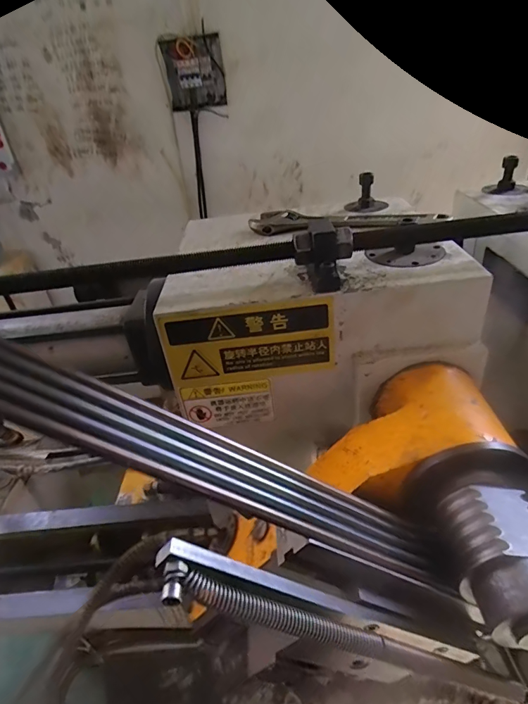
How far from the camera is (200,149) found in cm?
149.1

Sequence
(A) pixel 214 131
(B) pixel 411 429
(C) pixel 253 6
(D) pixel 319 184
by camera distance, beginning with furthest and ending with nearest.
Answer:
(D) pixel 319 184, (A) pixel 214 131, (C) pixel 253 6, (B) pixel 411 429

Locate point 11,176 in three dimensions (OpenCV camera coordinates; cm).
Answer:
(-82.7, -57.6, 138.6)

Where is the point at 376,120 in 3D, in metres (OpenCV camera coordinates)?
(0.418, -0.861, 1.573)

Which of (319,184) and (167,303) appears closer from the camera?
(167,303)

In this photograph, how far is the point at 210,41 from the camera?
1.323 meters

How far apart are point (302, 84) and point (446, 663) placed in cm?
160.8

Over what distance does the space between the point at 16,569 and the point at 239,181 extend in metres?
1.383

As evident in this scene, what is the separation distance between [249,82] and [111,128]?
18.85 inches

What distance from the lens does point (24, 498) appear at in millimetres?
1208

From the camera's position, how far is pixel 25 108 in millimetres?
1363

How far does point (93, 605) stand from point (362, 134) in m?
1.645

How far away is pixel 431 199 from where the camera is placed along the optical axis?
1636 millimetres

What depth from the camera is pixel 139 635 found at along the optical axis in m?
0.999

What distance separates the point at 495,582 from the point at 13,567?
1.163m

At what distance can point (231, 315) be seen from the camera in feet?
1.537

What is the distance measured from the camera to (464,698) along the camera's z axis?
701mm

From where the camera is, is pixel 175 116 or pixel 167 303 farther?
pixel 175 116

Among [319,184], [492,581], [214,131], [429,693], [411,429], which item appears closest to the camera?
[492,581]

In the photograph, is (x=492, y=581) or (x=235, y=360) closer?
(x=492, y=581)

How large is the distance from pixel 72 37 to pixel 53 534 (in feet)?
4.848

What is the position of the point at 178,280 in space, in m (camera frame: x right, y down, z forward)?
(-0.107, -0.090, 0.531)

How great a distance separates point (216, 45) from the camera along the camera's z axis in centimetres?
133.2
